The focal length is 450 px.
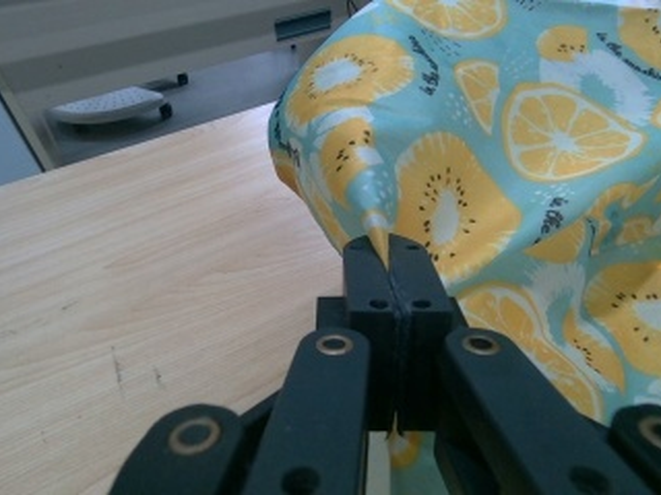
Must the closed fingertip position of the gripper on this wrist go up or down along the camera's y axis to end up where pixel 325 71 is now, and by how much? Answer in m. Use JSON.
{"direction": "up", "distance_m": 0.069}

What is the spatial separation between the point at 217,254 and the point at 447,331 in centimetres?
28.6

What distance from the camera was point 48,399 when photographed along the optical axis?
10.18 inches

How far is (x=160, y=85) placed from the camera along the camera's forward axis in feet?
6.731

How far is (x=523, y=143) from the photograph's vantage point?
171 millimetres

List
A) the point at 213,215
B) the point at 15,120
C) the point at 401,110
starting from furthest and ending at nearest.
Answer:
1. the point at 15,120
2. the point at 213,215
3. the point at 401,110

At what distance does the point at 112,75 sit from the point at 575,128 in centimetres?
139.8

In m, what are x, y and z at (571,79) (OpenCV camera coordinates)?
(0.098, -0.069, 0.181)

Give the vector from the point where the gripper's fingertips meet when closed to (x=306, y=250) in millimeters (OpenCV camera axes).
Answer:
(-29, -5, 229)

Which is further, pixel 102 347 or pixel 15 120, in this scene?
pixel 15 120

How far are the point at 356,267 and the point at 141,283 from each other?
0.895 ft

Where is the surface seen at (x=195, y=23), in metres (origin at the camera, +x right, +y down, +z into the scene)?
(-0.402, -0.666, 1.331)

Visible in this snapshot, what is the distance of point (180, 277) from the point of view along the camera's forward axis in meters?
0.329

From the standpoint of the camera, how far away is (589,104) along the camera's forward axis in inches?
7.13

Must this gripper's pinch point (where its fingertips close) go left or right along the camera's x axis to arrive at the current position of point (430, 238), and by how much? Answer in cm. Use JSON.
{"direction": "right", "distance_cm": 2.2}

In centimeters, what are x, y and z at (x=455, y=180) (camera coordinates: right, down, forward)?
(4.4, -2.4, 15.7)

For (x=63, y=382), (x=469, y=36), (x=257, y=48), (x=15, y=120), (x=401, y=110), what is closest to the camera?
(x=401, y=110)

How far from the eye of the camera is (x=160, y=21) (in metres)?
1.276

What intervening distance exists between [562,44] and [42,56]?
1.362 meters

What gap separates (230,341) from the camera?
0.283m

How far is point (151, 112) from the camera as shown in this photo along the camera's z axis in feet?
6.093

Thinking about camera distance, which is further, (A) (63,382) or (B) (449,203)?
(A) (63,382)

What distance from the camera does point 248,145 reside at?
1.540ft

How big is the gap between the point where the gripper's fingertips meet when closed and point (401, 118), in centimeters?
5.7

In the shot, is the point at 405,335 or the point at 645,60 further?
the point at 645,60

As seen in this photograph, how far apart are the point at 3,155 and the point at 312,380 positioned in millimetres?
1450

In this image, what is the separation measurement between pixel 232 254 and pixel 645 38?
0.278 metres
